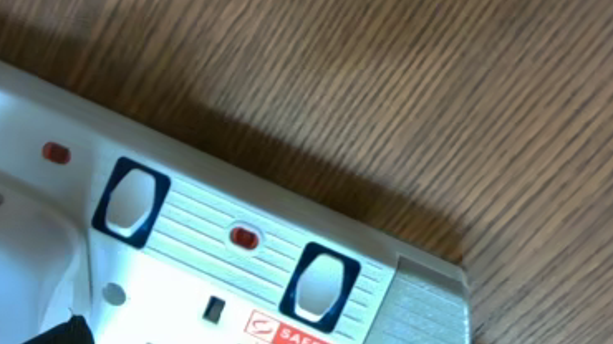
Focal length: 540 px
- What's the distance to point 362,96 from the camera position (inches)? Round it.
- I'd estimate 6 in.
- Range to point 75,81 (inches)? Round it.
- The camera is 6 in from point 75,81.
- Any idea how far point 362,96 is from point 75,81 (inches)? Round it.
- Approximately 3 in.
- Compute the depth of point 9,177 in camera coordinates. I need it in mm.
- The camera is 145 mm from point 9,177.
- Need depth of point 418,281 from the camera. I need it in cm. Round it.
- Point 418,281 sits about 14 cm away.
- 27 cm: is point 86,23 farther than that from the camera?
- no
